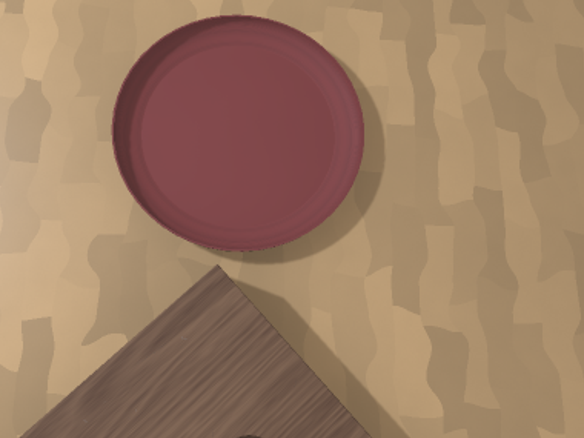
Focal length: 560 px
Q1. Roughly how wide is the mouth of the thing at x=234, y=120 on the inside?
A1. 13.0 centimeters

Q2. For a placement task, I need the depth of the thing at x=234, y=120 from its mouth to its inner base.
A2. 0.9 centimeters

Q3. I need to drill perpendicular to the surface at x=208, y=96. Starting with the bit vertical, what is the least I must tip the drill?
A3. 0°

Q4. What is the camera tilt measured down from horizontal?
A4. 75°

